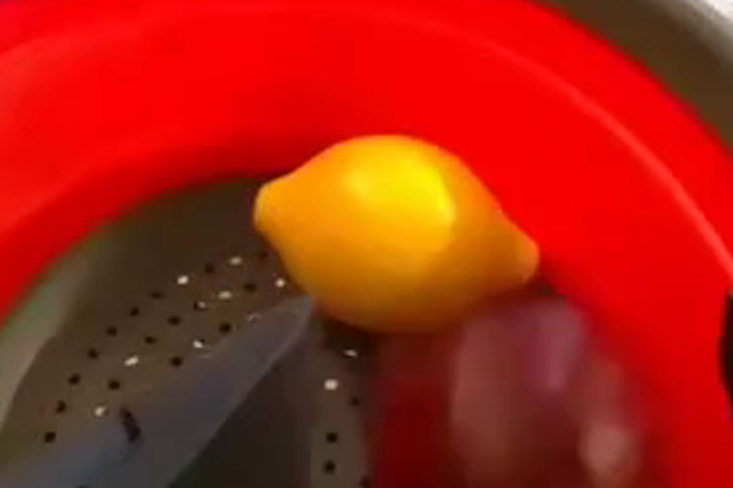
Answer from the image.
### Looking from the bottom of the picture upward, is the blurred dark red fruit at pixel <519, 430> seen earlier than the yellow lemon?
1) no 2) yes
2) yes

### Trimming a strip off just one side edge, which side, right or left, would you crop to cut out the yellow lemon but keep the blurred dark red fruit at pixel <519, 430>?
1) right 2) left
2) left

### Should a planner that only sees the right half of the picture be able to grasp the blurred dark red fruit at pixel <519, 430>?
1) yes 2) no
1) yes

